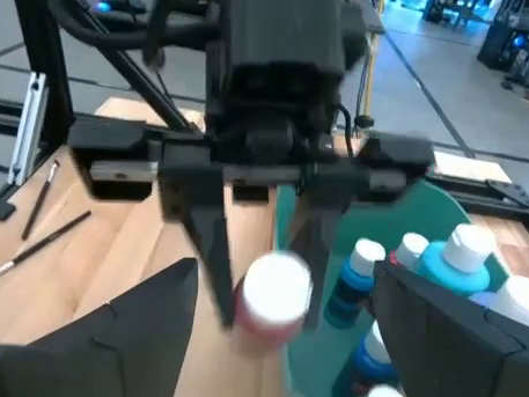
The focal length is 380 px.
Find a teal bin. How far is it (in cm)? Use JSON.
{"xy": [426, 213], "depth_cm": 41.0}
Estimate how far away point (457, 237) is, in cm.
26.4
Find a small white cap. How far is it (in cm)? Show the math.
Pixel: (277, 282)
Opposite edges: (276, 251), (276, 325)
Apparent span = 325 - 251 = 74 px
Physical span ≈ 2.9 cm
Distance from the camera = focal length · physical span / apparent span = 380 · 2.9 / 74 = 14.9 cm
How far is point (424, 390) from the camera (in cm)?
7.9
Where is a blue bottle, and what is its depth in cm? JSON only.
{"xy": [452, 259], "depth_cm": 26.8}
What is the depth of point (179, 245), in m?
0.444
